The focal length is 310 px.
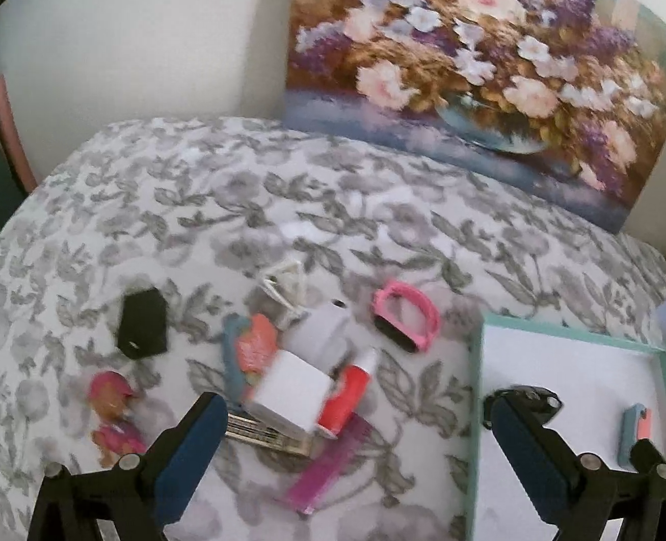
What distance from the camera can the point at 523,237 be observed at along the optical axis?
336 millimetres

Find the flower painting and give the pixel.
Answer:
[486, 73]

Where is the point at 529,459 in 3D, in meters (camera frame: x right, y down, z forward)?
(0.058, 0.055, 0.067)

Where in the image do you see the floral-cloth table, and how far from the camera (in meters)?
(237, 210), 0.342 meters

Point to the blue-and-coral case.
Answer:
[631,429]

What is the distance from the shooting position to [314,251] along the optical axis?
30.3 cm

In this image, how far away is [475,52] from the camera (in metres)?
0.31

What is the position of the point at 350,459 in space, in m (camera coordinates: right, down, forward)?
(0.010, 0.131, 0.190)

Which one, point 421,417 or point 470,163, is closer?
point 421,417

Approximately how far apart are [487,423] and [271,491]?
165mm

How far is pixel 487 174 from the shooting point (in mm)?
412

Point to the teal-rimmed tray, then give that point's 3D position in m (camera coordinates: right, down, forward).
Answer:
[476, 414], at (0.100, 0.100, 0.187)

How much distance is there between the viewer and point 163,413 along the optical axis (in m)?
0.20

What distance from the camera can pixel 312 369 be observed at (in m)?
0.19

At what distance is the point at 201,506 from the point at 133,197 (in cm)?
38.2

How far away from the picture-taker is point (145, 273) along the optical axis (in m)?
0.28

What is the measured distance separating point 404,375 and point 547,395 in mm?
118

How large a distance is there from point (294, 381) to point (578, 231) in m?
0.45

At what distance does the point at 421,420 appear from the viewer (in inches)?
8.16

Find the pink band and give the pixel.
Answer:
[406,320]

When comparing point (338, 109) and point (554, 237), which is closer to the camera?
point (554, 237)

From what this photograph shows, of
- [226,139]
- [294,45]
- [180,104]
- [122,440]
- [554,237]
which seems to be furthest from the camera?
[180,104]
